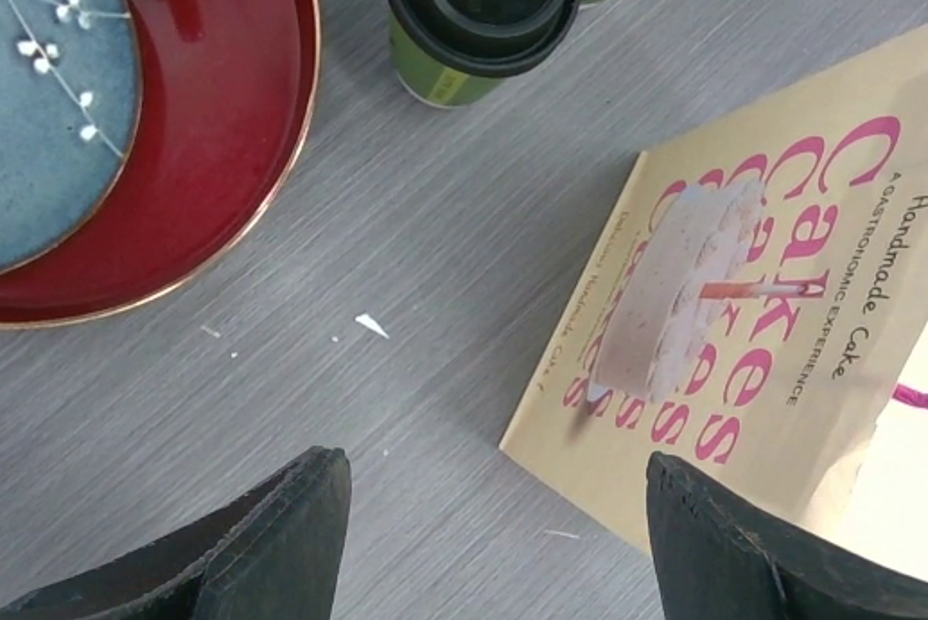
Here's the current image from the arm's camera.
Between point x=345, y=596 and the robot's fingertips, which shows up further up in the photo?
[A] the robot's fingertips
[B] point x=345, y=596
A

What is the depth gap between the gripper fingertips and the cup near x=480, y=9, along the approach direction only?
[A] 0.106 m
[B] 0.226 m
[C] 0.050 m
B

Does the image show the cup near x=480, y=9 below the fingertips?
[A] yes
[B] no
B

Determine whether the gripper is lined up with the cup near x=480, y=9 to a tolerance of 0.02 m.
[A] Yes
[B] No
A

